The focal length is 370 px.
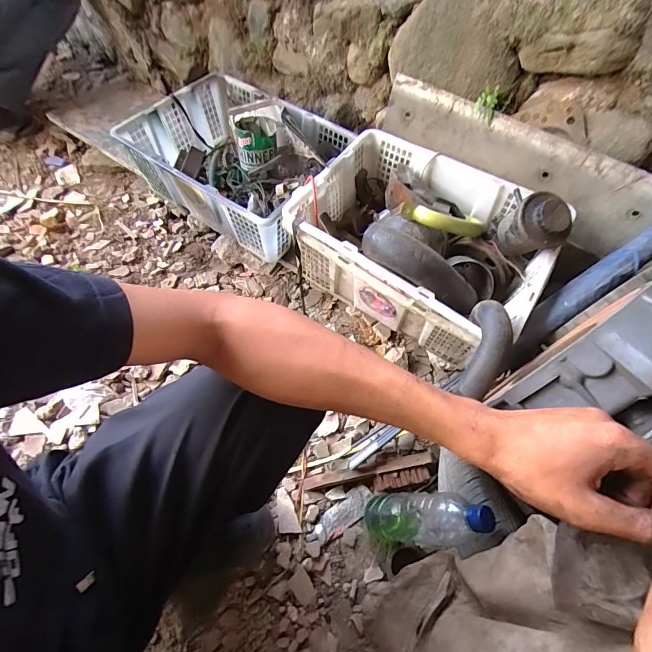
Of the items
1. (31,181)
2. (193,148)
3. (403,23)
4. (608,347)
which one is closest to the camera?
(608,347)

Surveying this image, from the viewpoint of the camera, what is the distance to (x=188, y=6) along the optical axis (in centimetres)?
98.8

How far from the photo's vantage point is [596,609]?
0.840 feet

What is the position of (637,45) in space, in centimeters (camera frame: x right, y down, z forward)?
(50.8, -45.8, 59.7)

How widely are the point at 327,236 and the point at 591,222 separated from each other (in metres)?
0.536

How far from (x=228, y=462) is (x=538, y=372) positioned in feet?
1.042

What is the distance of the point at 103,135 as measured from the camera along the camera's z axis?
1061 mm

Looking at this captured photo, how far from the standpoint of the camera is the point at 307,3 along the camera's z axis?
86.2cm

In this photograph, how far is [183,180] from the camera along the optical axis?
0.768 metres

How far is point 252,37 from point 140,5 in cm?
44.9

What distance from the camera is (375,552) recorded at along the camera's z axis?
0.609m

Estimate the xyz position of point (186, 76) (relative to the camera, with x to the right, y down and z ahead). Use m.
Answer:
(-0.439, -0.783, 1.149)

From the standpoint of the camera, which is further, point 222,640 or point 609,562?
point 222,640

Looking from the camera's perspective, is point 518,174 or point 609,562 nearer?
point 609,562

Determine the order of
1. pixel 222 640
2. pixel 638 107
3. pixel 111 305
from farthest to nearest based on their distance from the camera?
pixel 638 107, pixel 222 640, pixel 111 305

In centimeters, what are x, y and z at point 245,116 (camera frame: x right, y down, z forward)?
(-21.0, -54.6, 95.5)

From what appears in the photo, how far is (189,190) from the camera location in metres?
0.795

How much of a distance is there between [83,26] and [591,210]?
159.8 centimetres

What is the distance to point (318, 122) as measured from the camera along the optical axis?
0.871 metres

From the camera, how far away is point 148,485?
1.199 feet

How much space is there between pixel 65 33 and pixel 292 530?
69.61 inches

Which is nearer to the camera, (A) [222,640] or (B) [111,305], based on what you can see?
(B) [111,305]

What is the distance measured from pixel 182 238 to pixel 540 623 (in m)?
1.002
